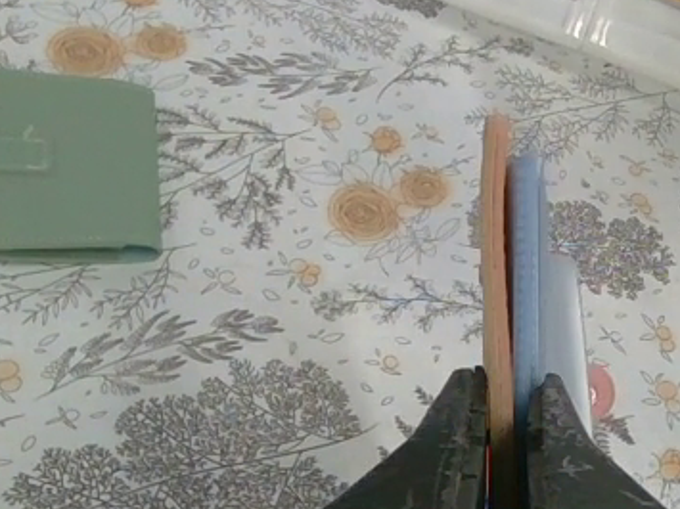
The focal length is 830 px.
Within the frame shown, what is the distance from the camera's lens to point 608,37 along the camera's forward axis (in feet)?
1.732

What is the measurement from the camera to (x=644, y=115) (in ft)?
1.791

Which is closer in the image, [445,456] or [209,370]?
[445,456]

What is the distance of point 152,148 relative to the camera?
46.4 centimetres

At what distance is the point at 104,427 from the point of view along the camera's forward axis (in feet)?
1.300

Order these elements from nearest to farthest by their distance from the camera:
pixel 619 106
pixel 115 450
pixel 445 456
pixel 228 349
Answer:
pixel 445 456 < pixel 115 450 < pixel 228 349 < pixel 619 106

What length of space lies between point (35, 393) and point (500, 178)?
325mm

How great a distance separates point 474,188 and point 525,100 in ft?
0.288

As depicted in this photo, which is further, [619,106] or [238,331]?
[619,106]

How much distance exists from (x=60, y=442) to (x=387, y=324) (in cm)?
16.0

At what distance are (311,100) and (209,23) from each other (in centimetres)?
8.0

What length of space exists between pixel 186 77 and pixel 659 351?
31.7 cm

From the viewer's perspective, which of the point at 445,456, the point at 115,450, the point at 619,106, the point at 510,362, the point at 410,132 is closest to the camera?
the point at 445,456

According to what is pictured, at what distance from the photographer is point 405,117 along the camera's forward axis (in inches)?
20.31

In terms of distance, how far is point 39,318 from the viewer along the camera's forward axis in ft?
1.380

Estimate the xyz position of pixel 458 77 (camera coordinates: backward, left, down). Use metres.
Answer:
(-0.540, -0.079, -0.116)

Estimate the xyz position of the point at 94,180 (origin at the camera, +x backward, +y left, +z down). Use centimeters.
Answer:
(-44.4, 11.7, -3.6)

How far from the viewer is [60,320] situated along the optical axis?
1.385ft

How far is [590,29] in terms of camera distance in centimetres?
52.6

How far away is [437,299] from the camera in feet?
1.476

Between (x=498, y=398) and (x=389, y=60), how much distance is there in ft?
1.451

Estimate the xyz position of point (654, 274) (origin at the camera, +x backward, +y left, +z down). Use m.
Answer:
(-0.476, -0.190, 0.012)

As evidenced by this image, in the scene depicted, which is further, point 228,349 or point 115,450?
point 228,349
